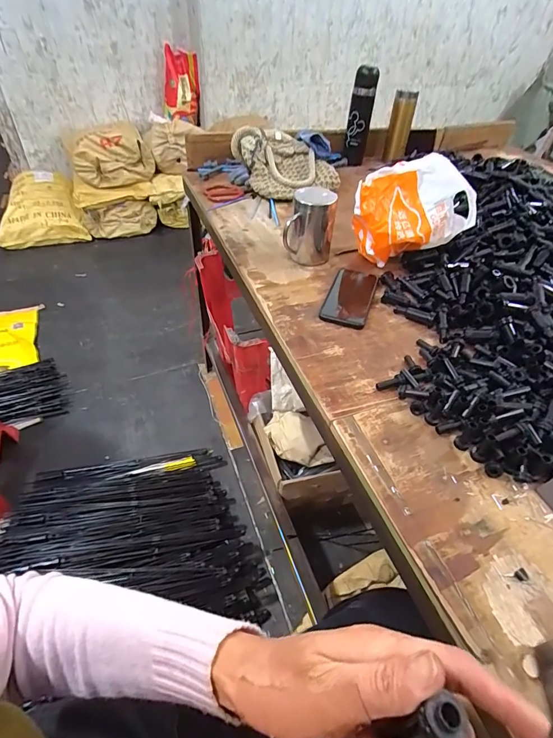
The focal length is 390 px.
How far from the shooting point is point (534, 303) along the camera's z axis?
57.7 centimetres

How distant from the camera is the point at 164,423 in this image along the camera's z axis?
1377 millimetres

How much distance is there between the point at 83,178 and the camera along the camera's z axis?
1.914m

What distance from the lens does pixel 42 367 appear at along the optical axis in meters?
1.431

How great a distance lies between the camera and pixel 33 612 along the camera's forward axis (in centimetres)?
30.1

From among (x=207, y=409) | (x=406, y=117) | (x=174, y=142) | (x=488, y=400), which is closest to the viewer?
(x=488, y=400)

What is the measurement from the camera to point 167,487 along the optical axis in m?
1.117

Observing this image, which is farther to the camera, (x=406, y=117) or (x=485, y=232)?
(x=406, y=117)

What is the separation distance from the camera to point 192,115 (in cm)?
232.0

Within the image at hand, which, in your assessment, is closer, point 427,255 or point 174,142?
point 427,255

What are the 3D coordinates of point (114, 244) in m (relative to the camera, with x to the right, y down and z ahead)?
(-0.905, -0.695, 2.167)

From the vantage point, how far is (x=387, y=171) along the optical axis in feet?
2.143

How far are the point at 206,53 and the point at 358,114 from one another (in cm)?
132.1

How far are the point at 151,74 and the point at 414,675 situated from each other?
2.926 meters

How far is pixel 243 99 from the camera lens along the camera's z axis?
87.57 inches

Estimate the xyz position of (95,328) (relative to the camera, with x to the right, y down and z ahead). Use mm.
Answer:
(-766, -172, 1641)

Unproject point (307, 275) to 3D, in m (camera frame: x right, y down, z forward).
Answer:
(0.057, -0.170, 0.707)

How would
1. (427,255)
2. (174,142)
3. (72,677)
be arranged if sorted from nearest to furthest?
(72,677) → (427,255) → (174,142)

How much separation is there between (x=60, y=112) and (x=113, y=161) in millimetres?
441

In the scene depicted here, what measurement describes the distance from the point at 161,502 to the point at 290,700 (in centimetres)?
94.3

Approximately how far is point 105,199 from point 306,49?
1425 millimetres

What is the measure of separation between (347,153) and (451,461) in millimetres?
980

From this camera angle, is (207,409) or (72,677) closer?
(72,677)
